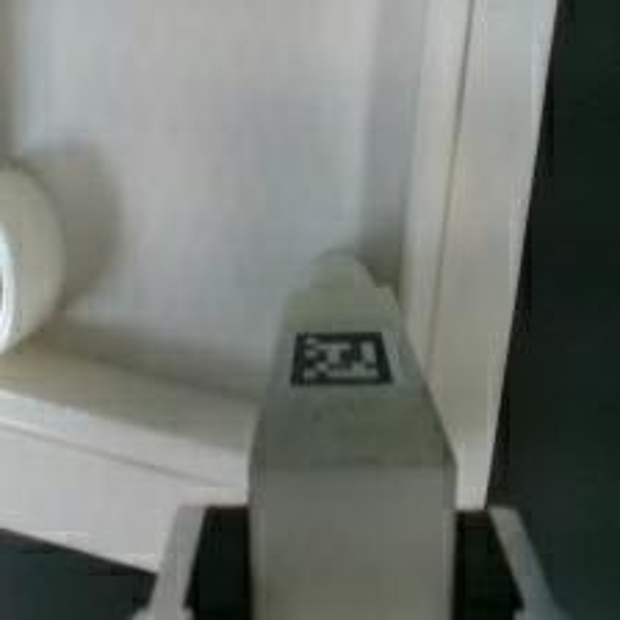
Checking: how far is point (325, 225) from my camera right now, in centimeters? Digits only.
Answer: 15.1
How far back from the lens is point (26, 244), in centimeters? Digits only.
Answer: 14.1
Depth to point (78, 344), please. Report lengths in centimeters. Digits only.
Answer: 16.2
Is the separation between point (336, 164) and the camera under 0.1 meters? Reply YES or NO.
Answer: NO
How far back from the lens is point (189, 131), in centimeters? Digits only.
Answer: 14.9
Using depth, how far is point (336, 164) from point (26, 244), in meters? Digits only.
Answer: 0.101
